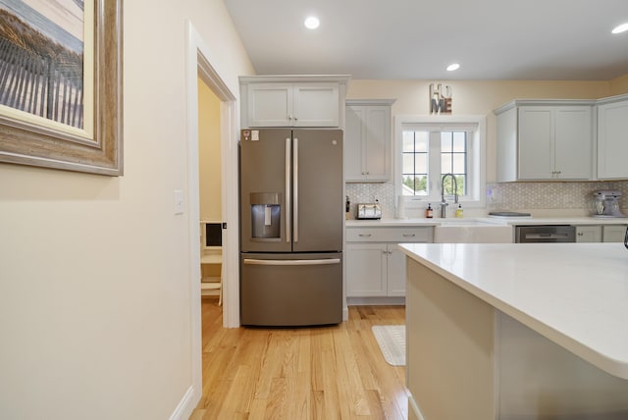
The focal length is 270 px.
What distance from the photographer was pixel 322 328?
2.55m

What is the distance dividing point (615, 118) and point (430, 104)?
6.47ft

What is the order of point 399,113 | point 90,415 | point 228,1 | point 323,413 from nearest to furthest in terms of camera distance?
1. point 90,415
2. point 323,413
3. point 228,1
4. point 399,113

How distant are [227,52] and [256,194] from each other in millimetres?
1183

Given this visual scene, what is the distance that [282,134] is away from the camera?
8.06 ft

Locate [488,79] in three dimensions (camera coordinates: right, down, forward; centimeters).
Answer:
(224, -167, 353)

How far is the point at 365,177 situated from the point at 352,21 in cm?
157

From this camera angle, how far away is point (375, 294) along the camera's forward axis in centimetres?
298

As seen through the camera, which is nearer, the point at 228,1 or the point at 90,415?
the point at 90,415

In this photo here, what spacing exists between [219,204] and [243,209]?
122 centimetres

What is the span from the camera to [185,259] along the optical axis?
1.47m

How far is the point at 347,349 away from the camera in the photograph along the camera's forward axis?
217 centimetres

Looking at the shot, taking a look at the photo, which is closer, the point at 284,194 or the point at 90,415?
the point at 90,415

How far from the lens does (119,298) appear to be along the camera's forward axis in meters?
0.96

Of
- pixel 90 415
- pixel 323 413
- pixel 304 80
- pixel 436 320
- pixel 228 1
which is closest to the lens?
pixel 90 415

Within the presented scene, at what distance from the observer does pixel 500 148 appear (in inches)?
137

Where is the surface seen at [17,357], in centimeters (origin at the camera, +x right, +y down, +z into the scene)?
(-69, 34, 63)

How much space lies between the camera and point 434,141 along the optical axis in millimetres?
3621

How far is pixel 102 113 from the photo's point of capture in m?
0.85

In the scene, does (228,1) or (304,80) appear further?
(304,80)

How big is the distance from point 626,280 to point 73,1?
173cm

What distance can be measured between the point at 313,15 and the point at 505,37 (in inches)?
73.3

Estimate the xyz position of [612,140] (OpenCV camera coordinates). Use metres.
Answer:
(3.38, -0.78, 3.10)
